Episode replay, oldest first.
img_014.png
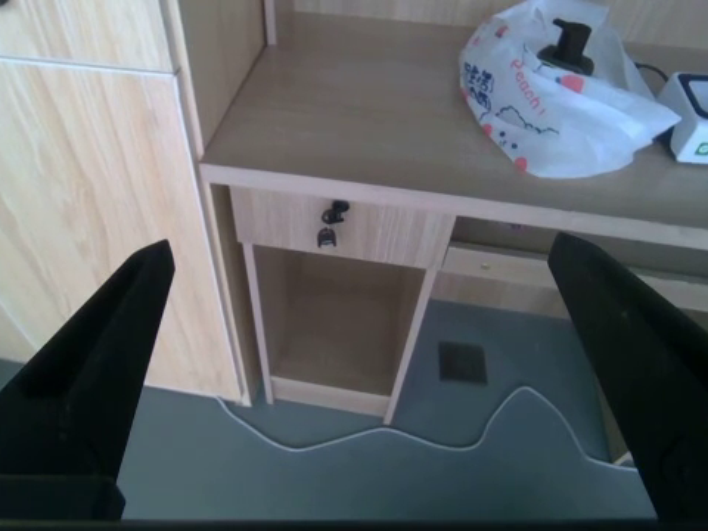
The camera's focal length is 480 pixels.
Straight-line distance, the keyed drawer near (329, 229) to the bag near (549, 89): 28 cm.
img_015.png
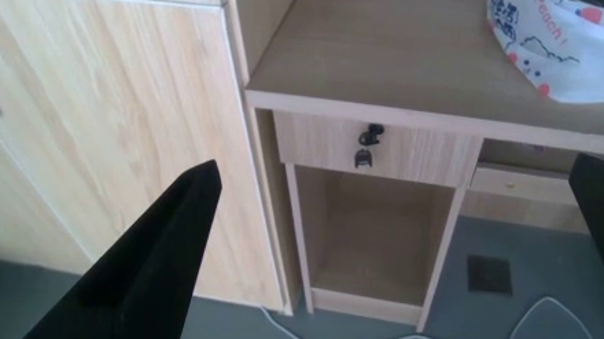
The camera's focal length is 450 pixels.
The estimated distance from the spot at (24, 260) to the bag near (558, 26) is 111 cm.
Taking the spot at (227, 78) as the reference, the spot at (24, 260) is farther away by 48 cm.
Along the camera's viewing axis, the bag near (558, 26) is 50 cm out.
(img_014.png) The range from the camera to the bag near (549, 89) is 54 cm.
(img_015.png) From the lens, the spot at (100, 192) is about 77 cm away.
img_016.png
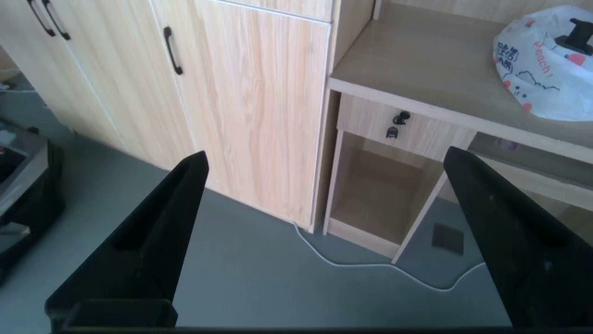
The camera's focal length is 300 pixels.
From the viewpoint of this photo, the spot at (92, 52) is 83 cm away.
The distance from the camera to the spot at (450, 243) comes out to 103 cm.
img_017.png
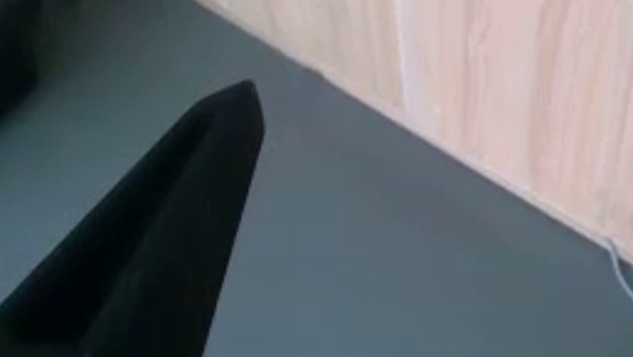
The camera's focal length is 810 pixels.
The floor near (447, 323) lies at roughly 103 cm from the camera.
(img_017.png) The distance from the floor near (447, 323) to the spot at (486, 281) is 8 cm.
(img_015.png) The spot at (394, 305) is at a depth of 90 cm.
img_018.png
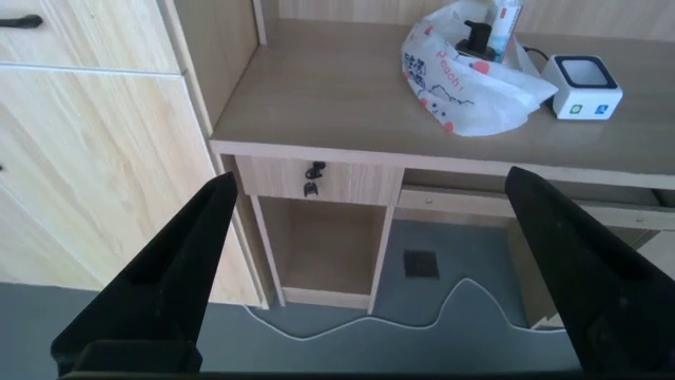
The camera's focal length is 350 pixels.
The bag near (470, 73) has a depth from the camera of 50 cm.
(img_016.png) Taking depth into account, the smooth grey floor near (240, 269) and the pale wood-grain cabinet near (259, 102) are 55 cm apart.
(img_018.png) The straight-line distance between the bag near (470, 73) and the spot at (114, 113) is 51 cm.
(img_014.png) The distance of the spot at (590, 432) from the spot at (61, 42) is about 110 cm.
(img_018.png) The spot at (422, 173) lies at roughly 58 cm from the camera.
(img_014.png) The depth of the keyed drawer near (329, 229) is 57 cm.
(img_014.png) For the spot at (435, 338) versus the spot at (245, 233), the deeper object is the spot at (435, 338).
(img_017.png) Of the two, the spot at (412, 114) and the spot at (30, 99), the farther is the spot at (30, 99).
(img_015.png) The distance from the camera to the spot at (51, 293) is 107 cm.
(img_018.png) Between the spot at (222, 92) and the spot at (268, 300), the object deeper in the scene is the spot at (268, 300).
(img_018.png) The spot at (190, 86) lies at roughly 46 cm from the camera.
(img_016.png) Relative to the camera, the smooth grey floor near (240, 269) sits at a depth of 97 cm.
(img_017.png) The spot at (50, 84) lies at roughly 134 cm from the camera.
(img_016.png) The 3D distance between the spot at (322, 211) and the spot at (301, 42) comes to 57 cm.
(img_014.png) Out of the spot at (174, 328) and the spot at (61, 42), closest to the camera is the spot at (61, 42).
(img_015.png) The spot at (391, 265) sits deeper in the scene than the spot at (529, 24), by 41 cm.
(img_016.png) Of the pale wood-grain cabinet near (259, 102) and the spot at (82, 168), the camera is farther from the spot at (82, 168).
